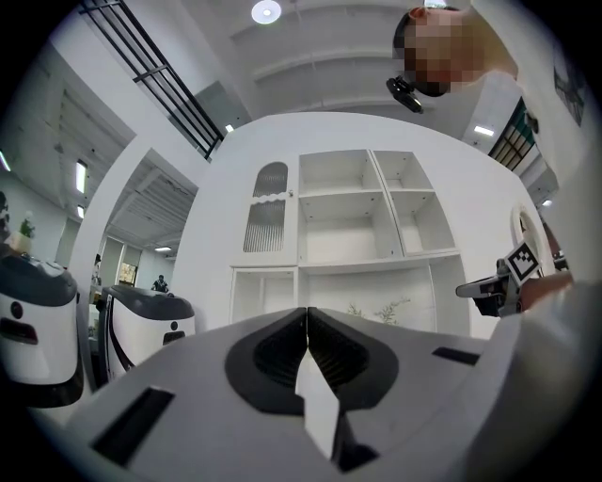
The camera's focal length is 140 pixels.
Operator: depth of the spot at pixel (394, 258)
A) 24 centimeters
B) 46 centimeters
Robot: B) 46 centimeters
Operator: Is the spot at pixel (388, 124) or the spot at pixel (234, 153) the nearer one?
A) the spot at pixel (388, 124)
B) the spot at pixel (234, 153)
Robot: A) the spot at pixel (388, 124)
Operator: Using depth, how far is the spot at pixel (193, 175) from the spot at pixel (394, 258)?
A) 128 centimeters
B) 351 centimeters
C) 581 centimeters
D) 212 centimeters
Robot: D) 212 centimeters
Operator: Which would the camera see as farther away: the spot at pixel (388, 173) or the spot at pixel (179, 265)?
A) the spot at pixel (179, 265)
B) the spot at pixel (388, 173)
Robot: A) the spot at pixel (179, 265)
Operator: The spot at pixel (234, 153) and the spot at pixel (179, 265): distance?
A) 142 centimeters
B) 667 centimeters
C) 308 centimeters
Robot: A) 142 centimeters
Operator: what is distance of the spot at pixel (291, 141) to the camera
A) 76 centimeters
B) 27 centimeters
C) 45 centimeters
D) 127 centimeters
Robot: D) 127 centimeters
